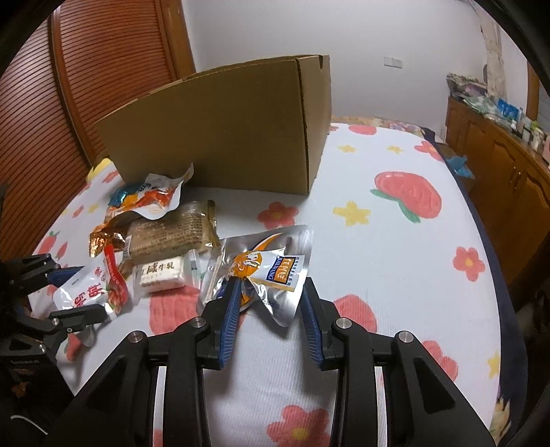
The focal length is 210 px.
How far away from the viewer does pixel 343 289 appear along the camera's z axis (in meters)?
0.125

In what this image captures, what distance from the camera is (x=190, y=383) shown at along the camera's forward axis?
1.82 inches

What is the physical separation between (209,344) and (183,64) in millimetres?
2314

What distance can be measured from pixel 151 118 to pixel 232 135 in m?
0.097

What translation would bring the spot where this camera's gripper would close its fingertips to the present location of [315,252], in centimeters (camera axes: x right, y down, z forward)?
(3.2, -1.8, 2.1)

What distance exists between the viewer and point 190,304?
0.431ft

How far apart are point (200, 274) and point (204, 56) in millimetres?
2383

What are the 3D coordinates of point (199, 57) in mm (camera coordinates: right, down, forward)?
(-737, -1774, 1594)

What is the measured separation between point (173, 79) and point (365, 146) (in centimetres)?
126.7

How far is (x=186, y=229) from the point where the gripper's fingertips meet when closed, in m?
0.079

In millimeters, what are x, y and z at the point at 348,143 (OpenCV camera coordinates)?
(107, -113, 260)

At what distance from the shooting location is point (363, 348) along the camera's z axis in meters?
0.061

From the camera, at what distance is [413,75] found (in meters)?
1.157

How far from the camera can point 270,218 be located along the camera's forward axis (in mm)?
182

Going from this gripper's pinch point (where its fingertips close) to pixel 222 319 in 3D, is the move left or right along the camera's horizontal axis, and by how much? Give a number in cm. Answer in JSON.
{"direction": "left", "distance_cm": 2.0}

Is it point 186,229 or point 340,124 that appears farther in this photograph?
point 340,124

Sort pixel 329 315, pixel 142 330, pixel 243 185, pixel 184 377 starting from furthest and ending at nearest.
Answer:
pixel 243 185 > pixel 142 330 > pixel 329 315 > pixel 184 377

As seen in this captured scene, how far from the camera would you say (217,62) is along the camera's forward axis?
5.296 feet

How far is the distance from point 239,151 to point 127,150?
0.174 metres

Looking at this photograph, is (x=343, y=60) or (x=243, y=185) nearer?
(x=243, y=185)

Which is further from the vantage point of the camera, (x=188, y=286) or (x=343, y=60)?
(x=343, y=60)

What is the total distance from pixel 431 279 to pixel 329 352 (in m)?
0.105

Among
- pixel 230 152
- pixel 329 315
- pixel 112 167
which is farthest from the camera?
pixel 112 167

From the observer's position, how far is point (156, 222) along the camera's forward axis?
16.5cm

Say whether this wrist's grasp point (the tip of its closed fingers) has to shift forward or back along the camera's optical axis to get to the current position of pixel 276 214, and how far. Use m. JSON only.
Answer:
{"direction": "forward", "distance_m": 0.054}

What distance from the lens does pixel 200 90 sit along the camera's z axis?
139 mm

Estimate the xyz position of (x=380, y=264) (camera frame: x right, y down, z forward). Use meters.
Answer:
(0.078, 0.026, 0.133)
